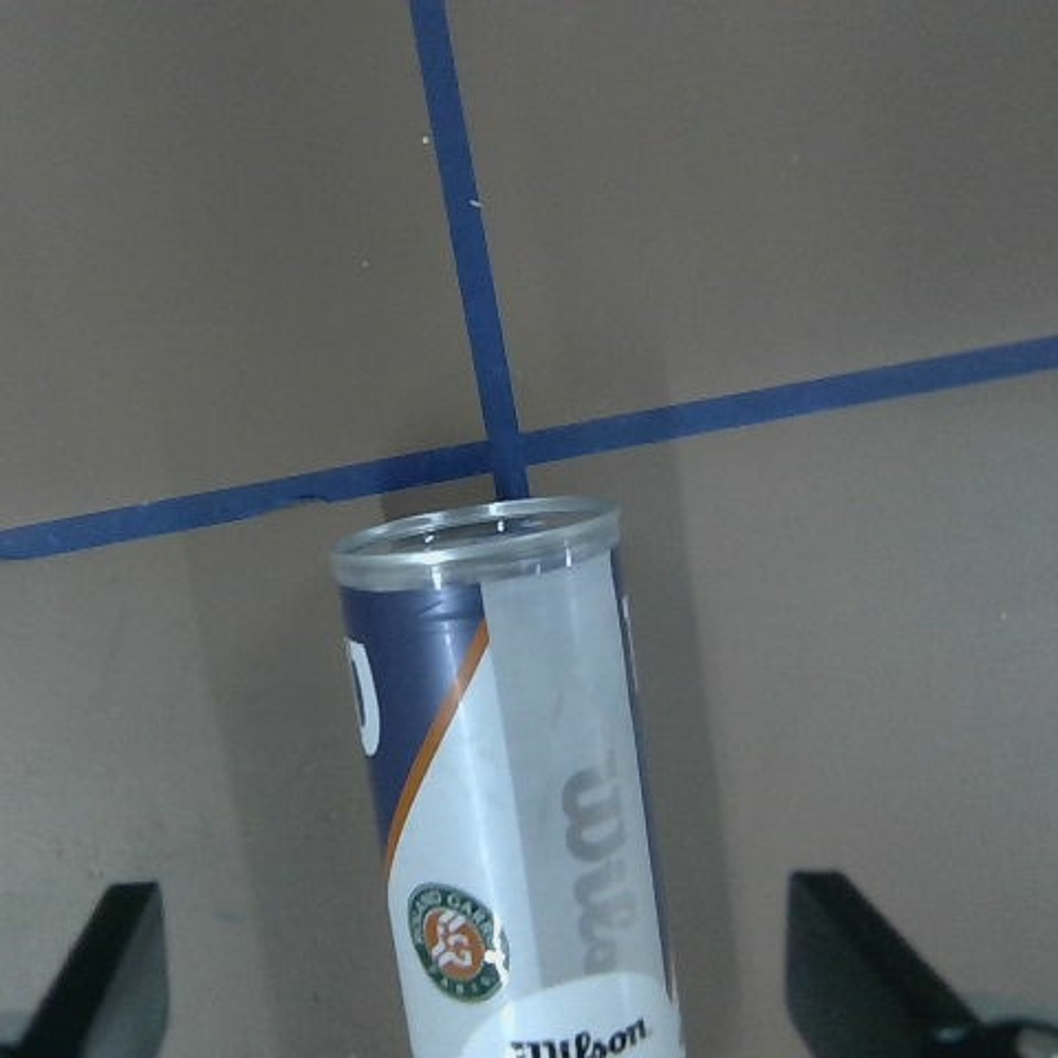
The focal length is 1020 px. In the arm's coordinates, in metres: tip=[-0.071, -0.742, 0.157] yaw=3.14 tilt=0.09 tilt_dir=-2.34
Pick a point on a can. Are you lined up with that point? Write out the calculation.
Can: pixel (488, 649)
Where the gripper would land: (424, 761)
Offset right in the image ≈ 0.014 m
Offset up in the image ≈ 0.027 m
Image right, in the arm's axes = (cos(yaw), sin(yaw)) = (cos(3.14), sin(3.14)) = (-1.000, 0.002)
Image up, in the arm's axes = (-sin(yaw), cos(yaw)) = (-0.002, -1.000)
Move = offset right × image right + offset up × image up = 0.014 × (-1.000, 0.002) + 0.027 × (-0.002, -1.000) = (-0.014, -0.027) m
Goal = tip + move = (-0.071, -0.742) + (-0.014, -0.027) = (-0.085, -0.769) m
Distance to move = √((-0.014)² + (-0.027)²) = 0.030 m
Lined up (within 0.02 m)? 0.030 ≥ 0.02, so no
